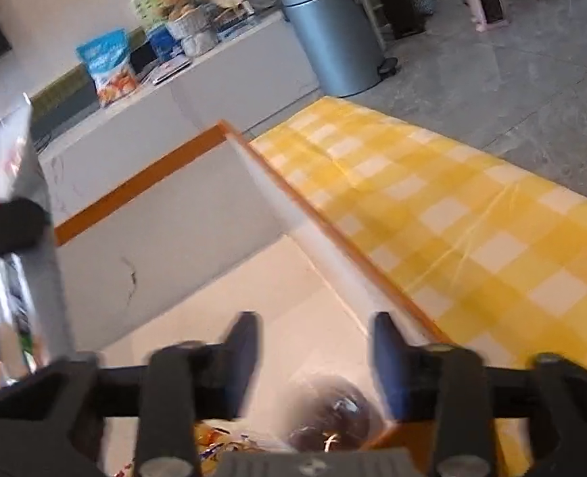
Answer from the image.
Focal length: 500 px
The point at <163, 202> sits deeper in the scene than the yellow checked tablecloth at <562, 256>, by 0.3 feet.
Of the point at <358, 327> and the blue-grey bin at <335, 33>, the one nearer the lens is the point at <358, 327>.
Taking depth into account, the point at <390, 36> and the point at <358, 327> are 5.7 feet apart.
The blue-grey bin at <335, 33> and the point at <168, 83> sit about 1.8 feet from each other.
The Euclidean distance from the yellow checked tablecloth at <562, 256> to the point at <163, 202> measures 0.9 feet.
As far as I can tell, the point at <449, 38> is 5.2 feet from the camera.
The scene depth at the point at <502, 48> is 4.5 feet.
As far as I can tell, the point at <168, 83> is 5.0 feet from the camera.
